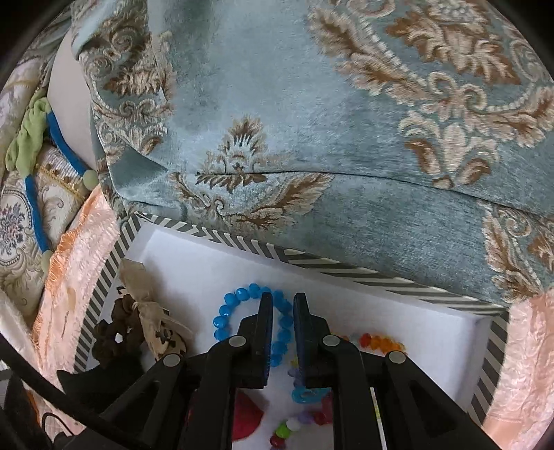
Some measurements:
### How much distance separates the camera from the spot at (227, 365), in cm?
about 6.4 cm

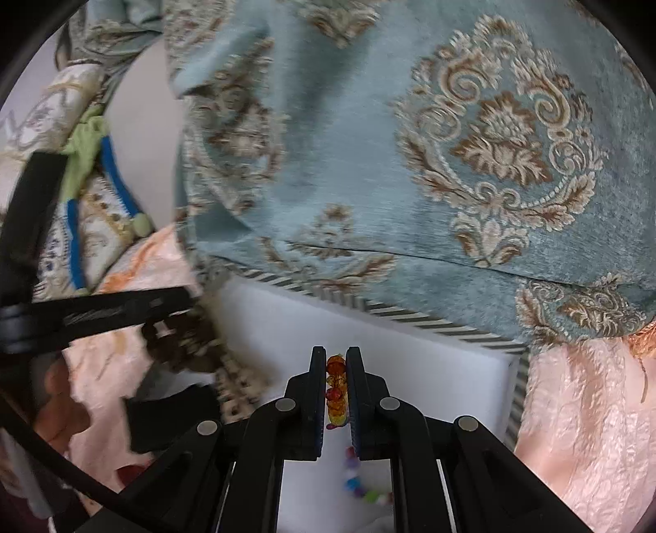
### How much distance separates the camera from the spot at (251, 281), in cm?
about 29.1 cm

